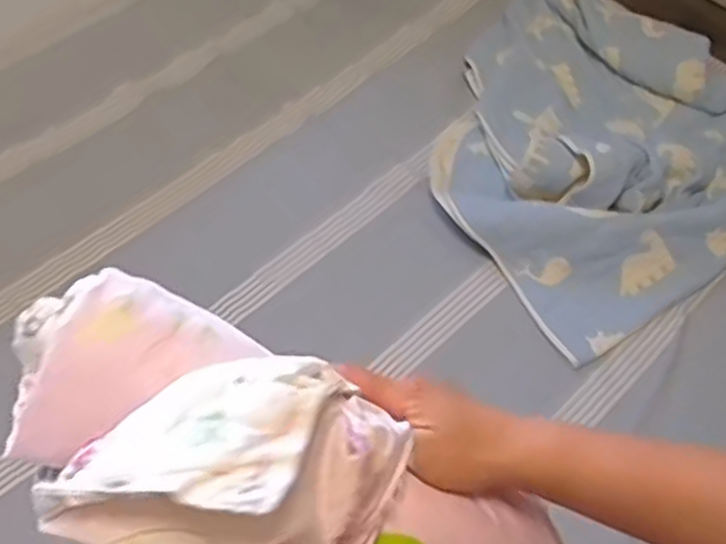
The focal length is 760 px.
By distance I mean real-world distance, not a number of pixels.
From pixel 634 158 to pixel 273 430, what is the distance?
914 millimetres

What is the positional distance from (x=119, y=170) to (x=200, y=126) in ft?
0.496

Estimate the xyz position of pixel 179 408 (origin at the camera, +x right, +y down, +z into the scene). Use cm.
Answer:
(-7.8, 5.9, 34.7)

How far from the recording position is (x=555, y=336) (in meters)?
1.070

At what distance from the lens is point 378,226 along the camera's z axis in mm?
1215

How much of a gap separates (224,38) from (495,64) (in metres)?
0.499

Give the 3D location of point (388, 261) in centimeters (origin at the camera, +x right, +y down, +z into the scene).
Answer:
(4.4, -1.7, 122.8)

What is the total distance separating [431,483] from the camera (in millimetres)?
419

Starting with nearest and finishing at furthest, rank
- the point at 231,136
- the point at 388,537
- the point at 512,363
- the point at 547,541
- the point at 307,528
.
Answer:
the point at 307,528 → the point at 388,537 → the point at 547,541 → the point at 512,363 → the point at 231,136

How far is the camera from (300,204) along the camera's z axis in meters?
1.328

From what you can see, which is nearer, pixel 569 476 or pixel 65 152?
pixel 569 476

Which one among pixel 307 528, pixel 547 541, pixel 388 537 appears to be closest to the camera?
pixel 307 528

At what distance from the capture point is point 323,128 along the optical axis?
1290 mm

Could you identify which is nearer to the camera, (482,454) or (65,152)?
(482,454)

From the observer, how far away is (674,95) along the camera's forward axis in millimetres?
1237

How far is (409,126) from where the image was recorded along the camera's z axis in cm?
125.9

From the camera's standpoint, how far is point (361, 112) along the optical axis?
126.8cm

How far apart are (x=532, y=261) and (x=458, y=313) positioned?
0.156 m

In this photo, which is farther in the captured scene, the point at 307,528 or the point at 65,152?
the point at 65,152

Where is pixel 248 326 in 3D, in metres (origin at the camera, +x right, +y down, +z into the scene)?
(-0.175, 0.085, 1.247)

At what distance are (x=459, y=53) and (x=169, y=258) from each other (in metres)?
0.603

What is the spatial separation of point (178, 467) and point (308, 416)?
0.200 feet

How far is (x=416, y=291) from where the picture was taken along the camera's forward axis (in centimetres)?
123.2
